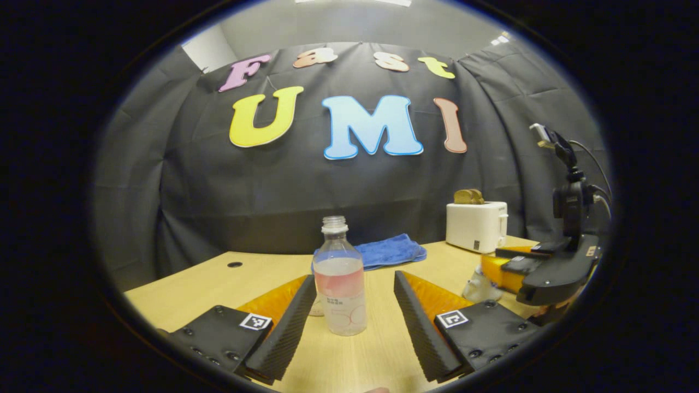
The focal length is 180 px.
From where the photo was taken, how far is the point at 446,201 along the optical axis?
599 millimetres

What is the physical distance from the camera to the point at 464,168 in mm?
607

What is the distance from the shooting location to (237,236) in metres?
0.583

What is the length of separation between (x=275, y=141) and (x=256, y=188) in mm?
211

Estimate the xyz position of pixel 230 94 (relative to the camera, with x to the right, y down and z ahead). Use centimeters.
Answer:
(-62.3, -63.6, 58.7)

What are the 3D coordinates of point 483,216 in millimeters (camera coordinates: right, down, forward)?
(403, 51, 415)

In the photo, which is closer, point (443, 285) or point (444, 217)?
point (443, 285)

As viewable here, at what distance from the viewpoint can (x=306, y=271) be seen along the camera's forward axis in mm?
457

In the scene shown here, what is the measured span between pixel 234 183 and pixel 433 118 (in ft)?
2.875

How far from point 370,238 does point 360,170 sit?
0.887 feet

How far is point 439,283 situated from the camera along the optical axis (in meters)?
0.321

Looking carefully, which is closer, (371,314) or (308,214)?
(371,314)

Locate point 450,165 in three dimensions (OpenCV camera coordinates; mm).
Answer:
(406, -167, 605)

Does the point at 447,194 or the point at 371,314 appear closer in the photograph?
the point at 371,314

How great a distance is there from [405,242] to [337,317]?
1.419 ft

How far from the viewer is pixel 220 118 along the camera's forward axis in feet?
1.907

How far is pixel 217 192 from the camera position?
57.5cm

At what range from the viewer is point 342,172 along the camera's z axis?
590 millimetres

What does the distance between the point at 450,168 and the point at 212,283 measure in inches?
36.73

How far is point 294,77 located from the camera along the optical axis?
0.598 metres

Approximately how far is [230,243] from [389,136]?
79.1cm
